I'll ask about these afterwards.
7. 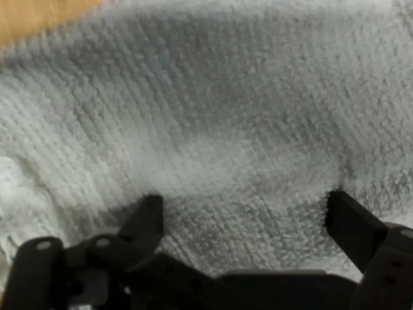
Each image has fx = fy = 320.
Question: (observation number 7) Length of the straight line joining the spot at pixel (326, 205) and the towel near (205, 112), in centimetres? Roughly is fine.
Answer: Around 7 centimeters

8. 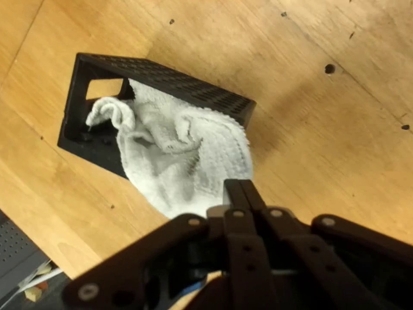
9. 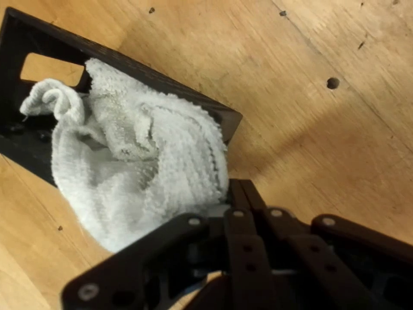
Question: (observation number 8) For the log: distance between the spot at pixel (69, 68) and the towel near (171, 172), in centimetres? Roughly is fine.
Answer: Around 24 centimeters

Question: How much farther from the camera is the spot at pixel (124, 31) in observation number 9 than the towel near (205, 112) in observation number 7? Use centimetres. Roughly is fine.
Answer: 16 centimeters

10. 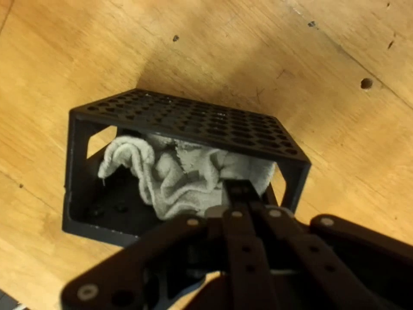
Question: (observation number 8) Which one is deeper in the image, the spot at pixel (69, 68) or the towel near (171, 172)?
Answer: The spot at pixel (69, 68)

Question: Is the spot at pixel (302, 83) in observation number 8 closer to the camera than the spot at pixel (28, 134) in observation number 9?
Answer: No

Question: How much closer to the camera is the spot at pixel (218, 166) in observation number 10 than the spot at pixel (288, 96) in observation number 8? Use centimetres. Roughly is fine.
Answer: 12 centimeters

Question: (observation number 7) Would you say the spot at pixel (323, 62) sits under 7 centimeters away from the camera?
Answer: No

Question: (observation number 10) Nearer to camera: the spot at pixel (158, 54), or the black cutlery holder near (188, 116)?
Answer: The black cutlery holder near (188, 116)

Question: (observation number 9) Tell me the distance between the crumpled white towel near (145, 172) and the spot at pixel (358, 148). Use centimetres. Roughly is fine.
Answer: Around 19 centimeters

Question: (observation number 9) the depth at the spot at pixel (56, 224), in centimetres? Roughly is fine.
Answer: Around 33 centimeters

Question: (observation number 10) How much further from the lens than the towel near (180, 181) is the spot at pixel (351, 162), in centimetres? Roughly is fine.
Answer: Around 8 centimeters

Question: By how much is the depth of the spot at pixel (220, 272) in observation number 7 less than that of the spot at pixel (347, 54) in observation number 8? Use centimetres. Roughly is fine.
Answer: 16 centimeters

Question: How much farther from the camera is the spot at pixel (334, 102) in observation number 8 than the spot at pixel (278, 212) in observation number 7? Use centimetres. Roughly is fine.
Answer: 17 centimeters

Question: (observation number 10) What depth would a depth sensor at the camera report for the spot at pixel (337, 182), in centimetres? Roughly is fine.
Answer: Around 31 centimeters

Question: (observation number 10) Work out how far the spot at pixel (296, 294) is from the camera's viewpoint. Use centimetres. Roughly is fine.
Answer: Around 9 centimeters

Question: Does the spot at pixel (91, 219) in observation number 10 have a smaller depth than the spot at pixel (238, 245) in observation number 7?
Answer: No

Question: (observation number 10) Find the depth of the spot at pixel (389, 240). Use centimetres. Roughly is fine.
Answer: Around 11 centimeters

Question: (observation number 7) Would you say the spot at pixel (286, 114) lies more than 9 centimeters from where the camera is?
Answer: Yes

